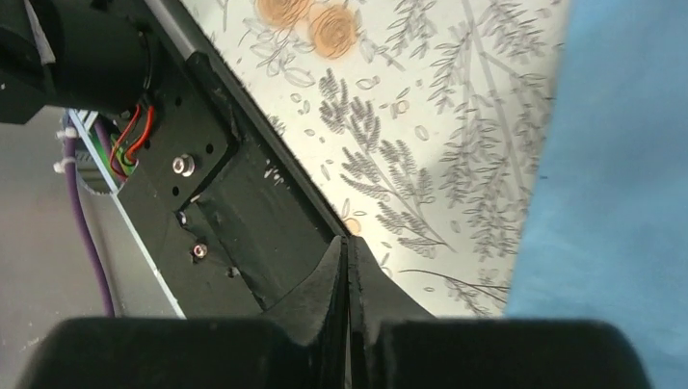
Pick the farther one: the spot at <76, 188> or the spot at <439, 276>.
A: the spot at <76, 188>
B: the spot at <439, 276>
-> A
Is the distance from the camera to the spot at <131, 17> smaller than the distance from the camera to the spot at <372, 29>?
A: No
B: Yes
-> A
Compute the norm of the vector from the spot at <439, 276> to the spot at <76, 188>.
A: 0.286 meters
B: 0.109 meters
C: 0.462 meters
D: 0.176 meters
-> A
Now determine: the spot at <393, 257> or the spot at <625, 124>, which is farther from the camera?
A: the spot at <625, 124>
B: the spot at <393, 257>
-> B
